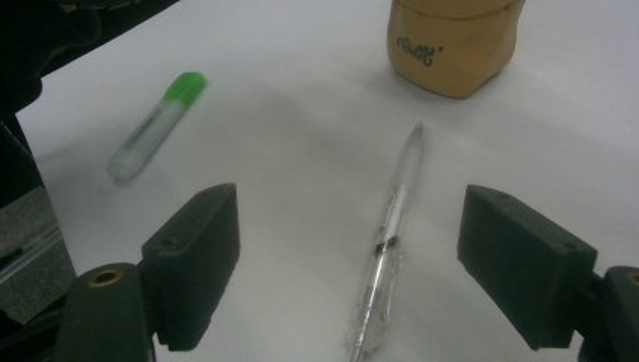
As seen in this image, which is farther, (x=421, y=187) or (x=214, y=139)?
(x=214, y=139)

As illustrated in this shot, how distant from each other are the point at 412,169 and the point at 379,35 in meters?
0.159

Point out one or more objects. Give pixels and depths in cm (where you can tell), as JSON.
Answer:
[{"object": "white sheet", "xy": [302, 113], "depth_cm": 25.3}, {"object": "clear pen", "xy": [392, 227]}, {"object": "cup", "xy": [452, 46], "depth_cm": 19.5}, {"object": "green-capped highlighter", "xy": [154, 128], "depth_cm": 26.7}]

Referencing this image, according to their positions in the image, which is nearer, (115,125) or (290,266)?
(290,266)

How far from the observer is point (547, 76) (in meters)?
0.218

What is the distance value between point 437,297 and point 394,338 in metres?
0.028

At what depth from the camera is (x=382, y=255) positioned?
162mm

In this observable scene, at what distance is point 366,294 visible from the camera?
6.03 inches

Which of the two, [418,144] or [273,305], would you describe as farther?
[418,144]

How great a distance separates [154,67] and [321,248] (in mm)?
299

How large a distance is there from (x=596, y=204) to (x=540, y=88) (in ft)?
0.296

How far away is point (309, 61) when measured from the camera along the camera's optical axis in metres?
0.294

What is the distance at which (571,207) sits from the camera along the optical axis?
6.38 inches

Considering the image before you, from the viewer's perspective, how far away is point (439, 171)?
7.60 inches

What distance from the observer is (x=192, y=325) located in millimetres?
68

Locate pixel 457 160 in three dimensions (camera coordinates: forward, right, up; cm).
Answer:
(19.5, 8.2, 1.2)

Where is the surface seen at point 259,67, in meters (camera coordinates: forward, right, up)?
(0.308, -0.055, 0.107)

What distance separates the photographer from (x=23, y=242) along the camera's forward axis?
1.057 meters
